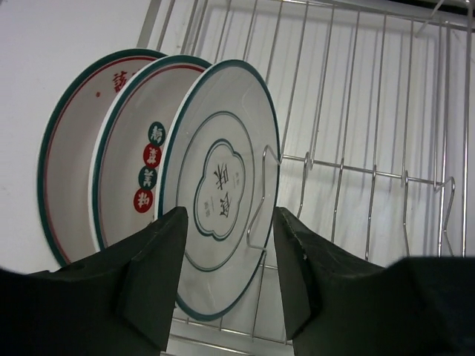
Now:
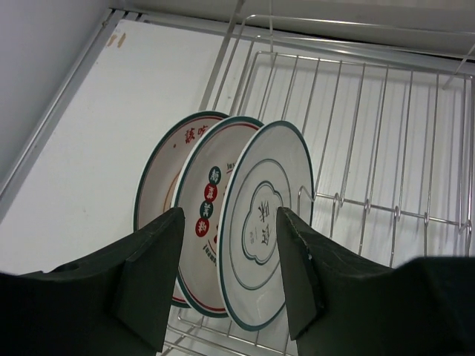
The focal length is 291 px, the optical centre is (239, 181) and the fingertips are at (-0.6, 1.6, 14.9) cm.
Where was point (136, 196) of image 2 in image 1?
[38, 161]
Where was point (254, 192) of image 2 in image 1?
[207, 153]
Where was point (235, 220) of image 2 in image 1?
[183, 189]
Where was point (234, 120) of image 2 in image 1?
[174, 61]
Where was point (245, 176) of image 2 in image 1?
[193, 133]
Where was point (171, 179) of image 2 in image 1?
[93, 138]
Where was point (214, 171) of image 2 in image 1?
[156, 128]
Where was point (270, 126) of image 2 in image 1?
[222, 66]
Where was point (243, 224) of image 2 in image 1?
[195, 194]
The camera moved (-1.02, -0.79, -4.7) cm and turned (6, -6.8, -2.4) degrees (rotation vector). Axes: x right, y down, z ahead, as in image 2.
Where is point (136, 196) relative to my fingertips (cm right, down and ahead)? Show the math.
In image 1: (38, 161)
Lens distortion: small
With the camera's turn undone = (38, 161) rotated by (-6, 6.8, 2.4) degrees = (86, 185)
Parallax in x = 86 - 136 = -50 px
Pixels from centre = 86 - 239 = -153 px
Depth = (focal length * move right - pixels from centre * move ahead) / parallax = (291 * (-1.02) - (-153) * (-4.7)) / (-50) = (-296.82 - 719.1) / (-50) = -1015.92 / (-50) = 20.3 cm
Right of the camera = (x - centre x) * depth / focal length = (136 - 239) * 20.3 / 291 = -7.2 cm
Down from the camera = (y - centre y) * depth / focal length = (196 - 181) * 20.3 / 291 = 1.0 cm
Offset = (right, down, depth) - fingertips = (-7.2, 1.0, 20.3) - (-0.6, 1.6, 14.9) = (-6.6, -0.6, 5.4) cm
Would closing now pinch that exact spot? no
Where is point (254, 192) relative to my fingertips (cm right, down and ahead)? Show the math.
In image 1: (207, 153)
Lens distortion: small
With the camera's turn undone = (207, 153) rotated by (-6, 6.8, 2.4) degrees = (242, 183)
Parallax in x = 242 - 254 = -12 px
Pixels from centre = 242 - 239 = 3 px
Depth = (focal length * move right - pixels from centre * move ahead) / parallax = (291 * (-1.02) - 3 * (-4.7)) / (-12) = (-296.82 - (-14.1)) / (-12) = -282.72 / (-12) = 23.6 cm
Right of the camera = (x - centre x) * depth / focal length = (254 - 239) * 23.6 / 291 = 1.2 cm
Down from the camera = (y - centre y) * depth / focal length = (192 - 181) * 23.6 / 291 = 0.9 cm
Offset = (right, down, depth) - fingertips = (1.2, 0.9, 23.6) - (-0.6, 1.6, 14.9) = (1.8, -0.7, 8.7) cm
Would closing now pinch that exact spot? no
